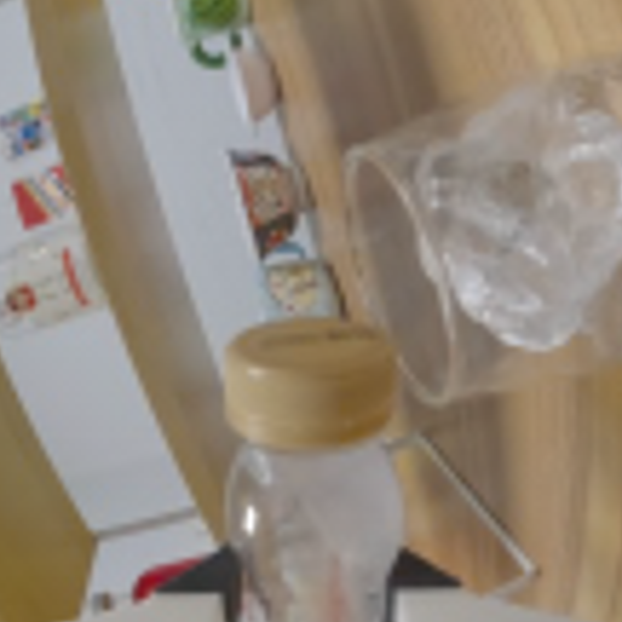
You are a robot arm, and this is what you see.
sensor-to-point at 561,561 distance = 22.0 cm.
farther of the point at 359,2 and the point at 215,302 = The point at 215,302.
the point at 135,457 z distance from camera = 214.9 cm.
